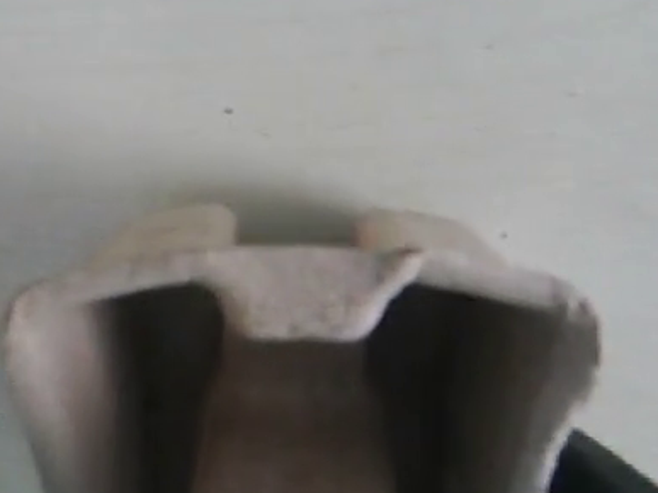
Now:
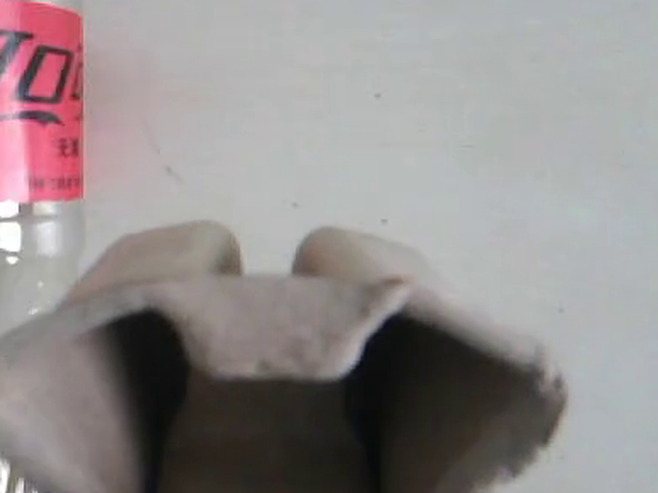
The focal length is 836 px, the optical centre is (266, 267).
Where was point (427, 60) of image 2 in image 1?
[308, 50]
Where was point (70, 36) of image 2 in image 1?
out of view
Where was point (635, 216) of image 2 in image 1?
[650, 294]
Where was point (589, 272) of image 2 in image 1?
hidden
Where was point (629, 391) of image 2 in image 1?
out of view
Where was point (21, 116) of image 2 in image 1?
out of view
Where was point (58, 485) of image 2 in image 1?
moved
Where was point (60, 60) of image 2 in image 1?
out of view
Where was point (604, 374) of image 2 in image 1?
out of view
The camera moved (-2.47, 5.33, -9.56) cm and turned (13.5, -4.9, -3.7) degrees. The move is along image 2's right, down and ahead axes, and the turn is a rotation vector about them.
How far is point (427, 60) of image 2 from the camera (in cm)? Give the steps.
In image 1: (308, 50)
Lens distortion: small
With the camera's turn undone = (308, 50) rotated by (-13.5, 4.9, 3.7) degrees = (385, 256)
Shift in y = 256 - 60 = 196 px
Pixels from centre = 256 - 267 = -11 px
Depth = (focal length * move down - pixels from centre * move ahead) / shift = (836 * 5.33 - (-11) * (-9.56)) / 196 = (4455.88 - 105.16) / 196 = 4350.72 / 196 = 22.2 cm
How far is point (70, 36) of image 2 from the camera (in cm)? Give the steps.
In image 1: out of view, so can't triangulate
Depth ≈ 20.2 cm
